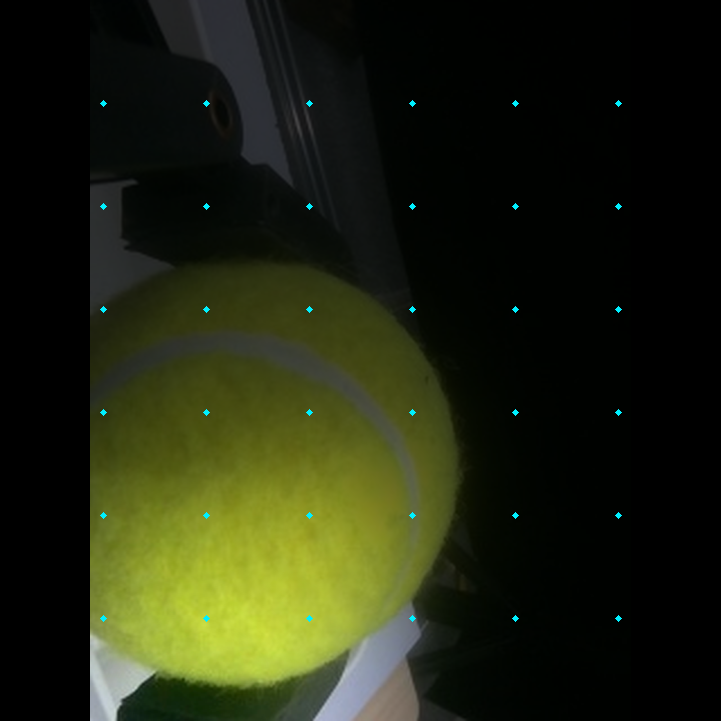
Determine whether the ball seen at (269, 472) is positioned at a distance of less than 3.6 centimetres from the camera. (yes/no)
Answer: No
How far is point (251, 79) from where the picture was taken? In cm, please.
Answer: 28.2 centimetres
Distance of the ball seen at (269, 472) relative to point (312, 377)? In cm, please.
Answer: 1.3 centimetres
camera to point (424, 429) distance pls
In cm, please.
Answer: 7.0 centimetres
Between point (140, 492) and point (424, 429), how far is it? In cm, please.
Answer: 3.9 centimetres
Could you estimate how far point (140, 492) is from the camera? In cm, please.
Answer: 5.9 centimetres
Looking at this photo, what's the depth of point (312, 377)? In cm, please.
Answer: 6.2 centimetres
